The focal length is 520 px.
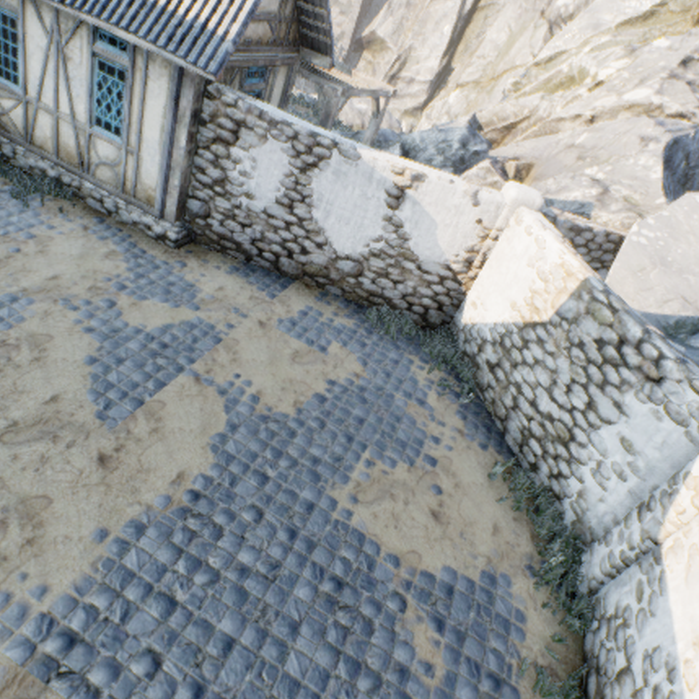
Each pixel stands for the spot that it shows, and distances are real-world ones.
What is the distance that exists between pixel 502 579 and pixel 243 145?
8289mm

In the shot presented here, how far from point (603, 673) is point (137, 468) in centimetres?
586

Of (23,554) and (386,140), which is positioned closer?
(23,554)

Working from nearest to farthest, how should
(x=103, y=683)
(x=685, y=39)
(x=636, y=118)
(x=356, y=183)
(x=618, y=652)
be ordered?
(x=103, y=683) < (x=618, y=652) < (x=356, y=183) < (x=636, y=118) < (x=685, y=39)

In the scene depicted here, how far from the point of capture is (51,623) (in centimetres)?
463

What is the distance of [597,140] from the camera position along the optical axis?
603 inches

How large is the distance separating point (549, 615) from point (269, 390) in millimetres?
4911

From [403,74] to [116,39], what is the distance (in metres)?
31.4

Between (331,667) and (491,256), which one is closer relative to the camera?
(331,667)

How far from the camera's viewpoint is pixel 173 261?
10030 mm

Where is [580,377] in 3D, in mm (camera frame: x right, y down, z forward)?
(3429, 434, 8023)

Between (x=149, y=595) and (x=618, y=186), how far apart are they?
13.2m

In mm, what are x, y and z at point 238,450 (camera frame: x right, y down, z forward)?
(-1531, 1393, 6997)

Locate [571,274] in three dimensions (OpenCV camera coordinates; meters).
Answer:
(3.43, -1.15, 8.43)

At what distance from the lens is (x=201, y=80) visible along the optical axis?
9.02 metres

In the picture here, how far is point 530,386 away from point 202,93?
301 inches

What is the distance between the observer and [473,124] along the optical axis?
20801 millimetres

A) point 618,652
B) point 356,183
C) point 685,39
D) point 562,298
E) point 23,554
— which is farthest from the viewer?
point 685,39

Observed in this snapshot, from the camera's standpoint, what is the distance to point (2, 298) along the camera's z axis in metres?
7.64

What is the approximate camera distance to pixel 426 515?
7.28 meters

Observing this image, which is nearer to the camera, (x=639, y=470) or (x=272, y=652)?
(x=272, y=652)

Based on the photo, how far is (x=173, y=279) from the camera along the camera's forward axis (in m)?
9.57

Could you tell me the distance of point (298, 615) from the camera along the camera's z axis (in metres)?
5.54
